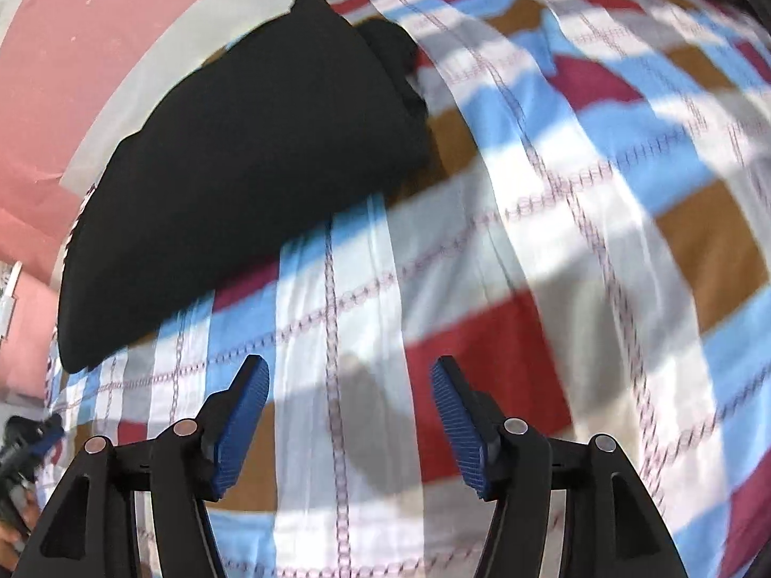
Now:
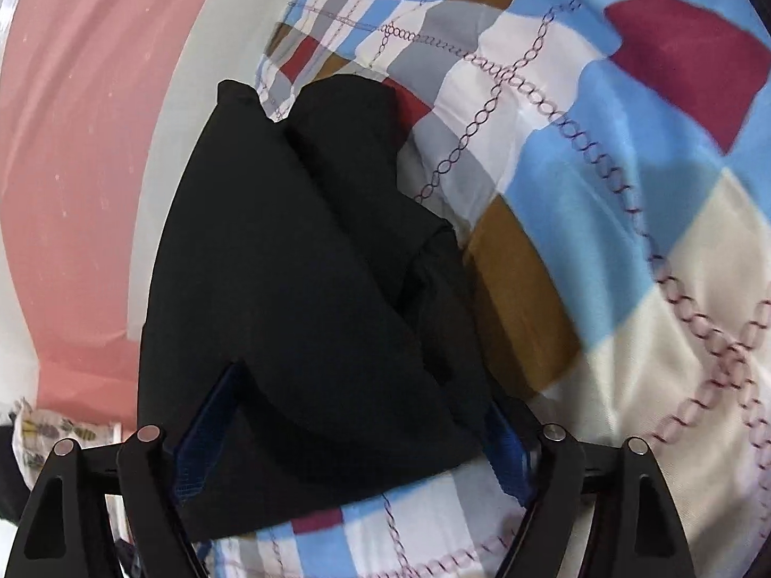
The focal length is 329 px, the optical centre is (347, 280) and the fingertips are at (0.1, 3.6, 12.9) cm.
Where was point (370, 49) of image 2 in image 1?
[410, 22]
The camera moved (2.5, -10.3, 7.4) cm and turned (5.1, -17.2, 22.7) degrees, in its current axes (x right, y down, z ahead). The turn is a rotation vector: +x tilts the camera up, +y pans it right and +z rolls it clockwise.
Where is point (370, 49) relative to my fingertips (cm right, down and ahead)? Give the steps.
Match in image 1: (410, 22)
Lens distortion: too large to triangulate
Depth by eye: about 23.2 cm
Right of the camera: about 2.0 cm
Down from the camera: about -19.9 cm
Offset = (right, down, depth) - fingertips = (2.0, -19.9, 23.2) - (0.1, 3.6, 12.9) = (1.9, -23.5, 10.3) cm
Between the fingers? no
